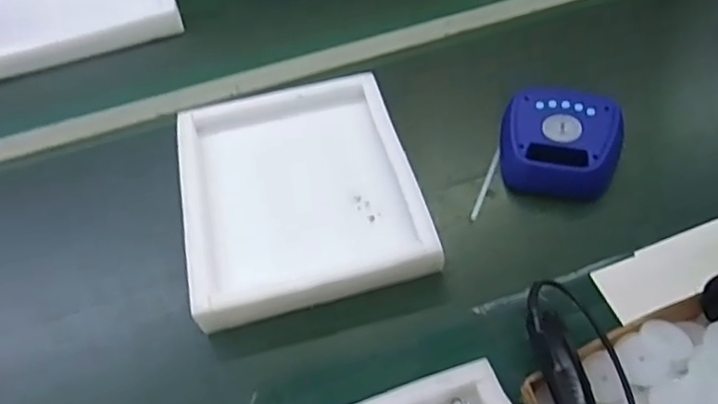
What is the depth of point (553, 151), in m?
0.79
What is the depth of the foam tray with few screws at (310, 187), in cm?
81.0
